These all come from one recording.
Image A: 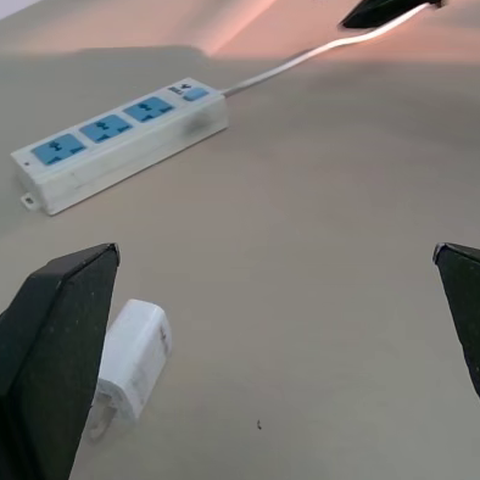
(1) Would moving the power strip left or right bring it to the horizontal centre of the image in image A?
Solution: right
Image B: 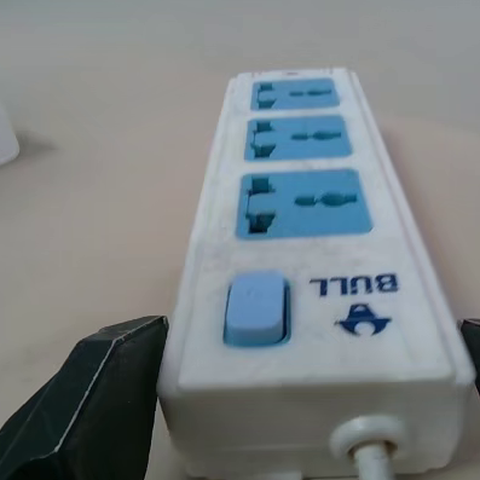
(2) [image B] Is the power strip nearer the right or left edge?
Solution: right
